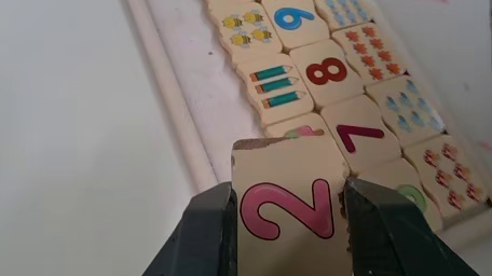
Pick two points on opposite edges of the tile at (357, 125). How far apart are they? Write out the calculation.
Physical size ≈ 3.5 cm
Edges: (344, 101), (379, 164)
Apparent size = √((379 - 344)² + (164 - 101)²) = 72 px
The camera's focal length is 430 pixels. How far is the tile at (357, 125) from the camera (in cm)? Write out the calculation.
Distance = focal length · physical size / apparent size = 430 · 3.5 / 72 = 20.9 cm
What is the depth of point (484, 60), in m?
0.233
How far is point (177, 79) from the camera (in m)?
0.205
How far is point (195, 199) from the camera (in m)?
0.088
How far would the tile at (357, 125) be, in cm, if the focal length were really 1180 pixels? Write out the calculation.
Distance = focal length · physical size / apparent size = 1180 · 3.5 / 72 = 57.4 cm
